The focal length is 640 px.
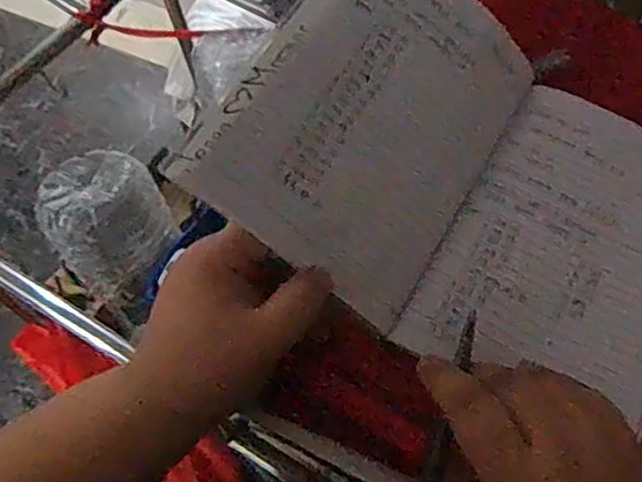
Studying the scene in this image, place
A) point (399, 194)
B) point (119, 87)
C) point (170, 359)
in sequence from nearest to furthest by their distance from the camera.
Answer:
point (170, 359)
point (399, 194)
point (119, 87)

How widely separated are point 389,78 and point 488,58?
0.077 meters

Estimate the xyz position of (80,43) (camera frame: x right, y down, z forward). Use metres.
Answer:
(-0.267, -0.226, 0.769)

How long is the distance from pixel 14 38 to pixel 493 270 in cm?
77.5

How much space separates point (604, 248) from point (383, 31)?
7.15 inches

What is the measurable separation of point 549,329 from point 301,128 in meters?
0.177

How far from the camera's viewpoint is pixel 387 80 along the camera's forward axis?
14.32 inches

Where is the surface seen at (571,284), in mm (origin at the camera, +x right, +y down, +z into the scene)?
(147, 25, 359)

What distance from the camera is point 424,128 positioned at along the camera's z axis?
0.373 m

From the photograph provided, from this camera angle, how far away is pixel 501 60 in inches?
15.68

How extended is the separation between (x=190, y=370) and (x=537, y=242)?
8.12 inches

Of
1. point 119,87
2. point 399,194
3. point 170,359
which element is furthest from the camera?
point 119,87

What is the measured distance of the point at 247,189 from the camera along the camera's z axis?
32.6cm

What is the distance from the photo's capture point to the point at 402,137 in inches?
14.42

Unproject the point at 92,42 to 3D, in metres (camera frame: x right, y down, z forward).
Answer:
(-0.257, -0.231, 0.779)

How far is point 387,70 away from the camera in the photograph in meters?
0.364

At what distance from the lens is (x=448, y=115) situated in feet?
1.249

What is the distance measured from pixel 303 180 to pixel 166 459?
151mm

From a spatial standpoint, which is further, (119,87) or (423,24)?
(119,87)

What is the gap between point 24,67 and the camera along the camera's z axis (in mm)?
732

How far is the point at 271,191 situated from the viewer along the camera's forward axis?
32.9cm

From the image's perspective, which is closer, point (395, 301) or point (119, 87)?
point (395, 301)

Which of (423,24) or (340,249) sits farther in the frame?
(423,24)
